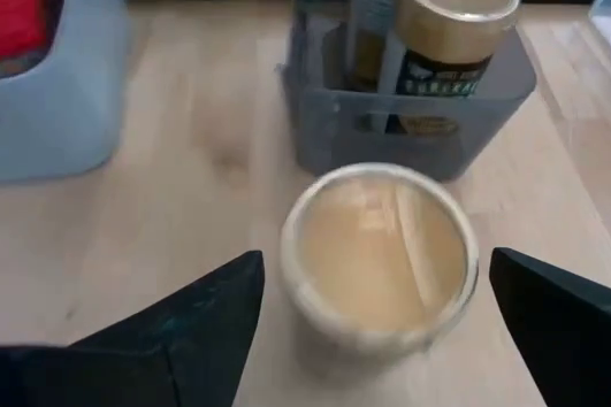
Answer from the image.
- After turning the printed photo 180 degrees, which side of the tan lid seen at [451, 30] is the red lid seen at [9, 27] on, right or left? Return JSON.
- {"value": "right"}
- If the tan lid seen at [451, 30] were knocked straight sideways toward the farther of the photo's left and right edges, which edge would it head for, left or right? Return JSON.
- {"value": "left"}
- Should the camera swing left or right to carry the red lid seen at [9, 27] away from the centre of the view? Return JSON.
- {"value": "right"}
